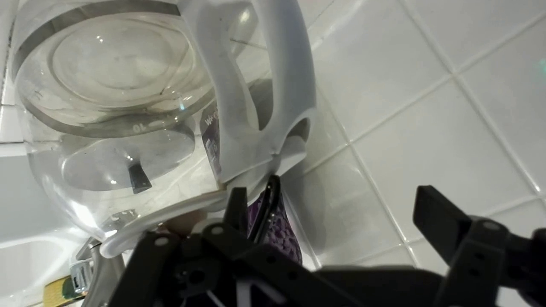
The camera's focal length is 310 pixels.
Q1. Which one's further back, the narrow black handle at (268, 209) or the surface at (320, 92)?
A1. The surface at (320, 92) sits farther back.

Q2. Estimate how far from the lens the surface at (466, 57) is. Give it in mm.
A2. Looks like 251 mm.

Q3. If you measured straight from the surface at (311, 230) to the narrow black handle at (268, 209) with a ruler, what would you get (mm)?
A3. It comes to 218 mm.

Q4. How far is the surface at (219, 276) from where the picture was taken (mm)?
A4. It's 115 mm away.

Q5. I'd like the distance from the camera to the surface at (53, 73). Give it in mm.
A5. Depth: 218 mm.

Q6. Which of the surface at (311, 230) and the surface at (161, 118) is the camera farther from?
A6. The surface at (311, 230) is farther.

Q7. Can you tell how far the surface at (205, 258) is from the camera (mm)?
A7. It's 113 mm away.

Q8. Measure the surface at (466, 57) to the surface at (320, 92), straight line. Give it in mm.
A8. Roughly 142 mm.

